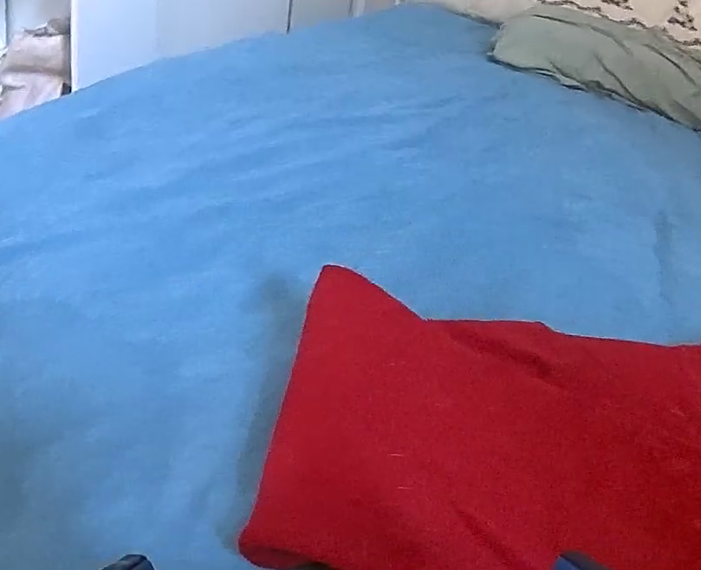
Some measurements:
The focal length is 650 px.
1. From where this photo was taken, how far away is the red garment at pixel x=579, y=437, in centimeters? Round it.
27
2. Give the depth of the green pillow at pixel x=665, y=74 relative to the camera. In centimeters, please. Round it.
101
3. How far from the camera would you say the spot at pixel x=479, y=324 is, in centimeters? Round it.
34
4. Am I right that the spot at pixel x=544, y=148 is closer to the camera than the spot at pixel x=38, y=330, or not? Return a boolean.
False
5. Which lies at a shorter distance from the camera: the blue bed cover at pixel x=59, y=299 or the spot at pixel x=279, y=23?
blue bed cover at pixel x=59, y=299
